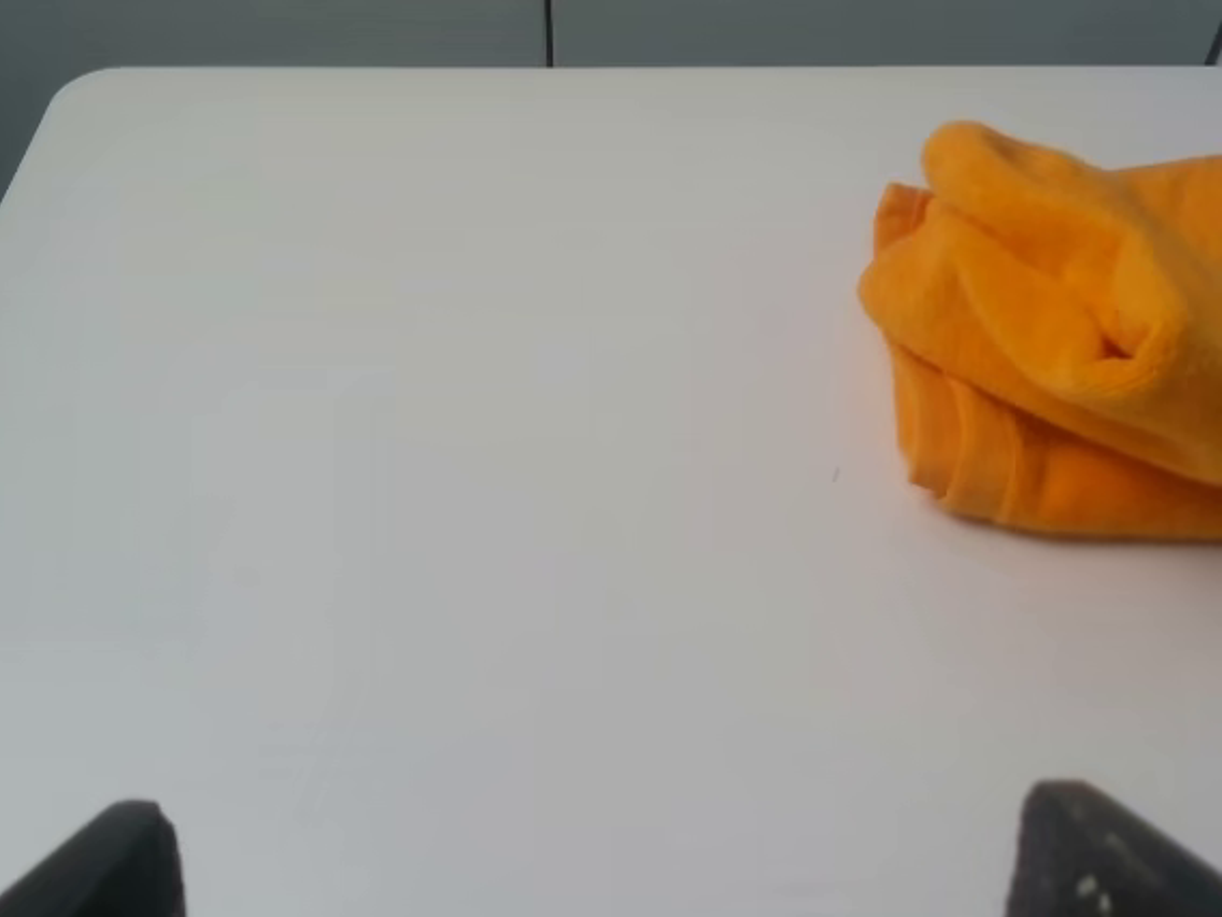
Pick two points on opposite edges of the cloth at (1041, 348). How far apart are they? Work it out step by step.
Real size ≈ 14.5 cm
Edge pixels: (1041, 147), (1041, 532)
Apparent size = 532 - 147 = 385 px
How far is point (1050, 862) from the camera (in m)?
0.10
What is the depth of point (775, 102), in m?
0.65
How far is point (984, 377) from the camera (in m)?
0.47
